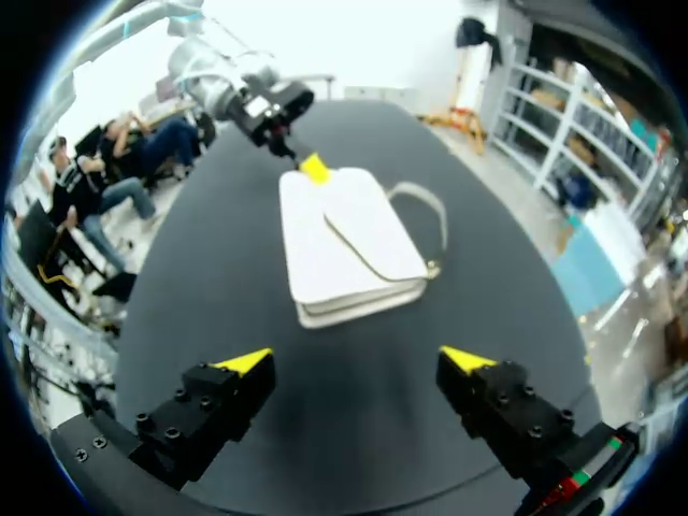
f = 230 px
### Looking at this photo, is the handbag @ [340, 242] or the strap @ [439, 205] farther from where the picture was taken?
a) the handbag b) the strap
b) the strap

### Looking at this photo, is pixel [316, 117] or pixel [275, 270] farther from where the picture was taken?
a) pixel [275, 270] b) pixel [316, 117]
b) pixel [316, 117]

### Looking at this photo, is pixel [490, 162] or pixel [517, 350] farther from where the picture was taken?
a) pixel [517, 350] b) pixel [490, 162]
b) pixel [490, 162]

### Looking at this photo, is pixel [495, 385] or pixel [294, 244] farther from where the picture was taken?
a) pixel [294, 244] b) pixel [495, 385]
a) pixel [294, 244]

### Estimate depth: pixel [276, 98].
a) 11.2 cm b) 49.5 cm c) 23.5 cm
c) 23.5 cm

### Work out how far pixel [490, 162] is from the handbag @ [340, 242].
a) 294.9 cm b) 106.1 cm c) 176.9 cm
a) 294.9 cm

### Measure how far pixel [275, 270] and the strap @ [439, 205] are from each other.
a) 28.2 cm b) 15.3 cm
a) 28.2 cm

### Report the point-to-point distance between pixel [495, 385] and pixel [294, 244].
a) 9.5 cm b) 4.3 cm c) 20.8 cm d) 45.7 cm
c) 20.8 cm

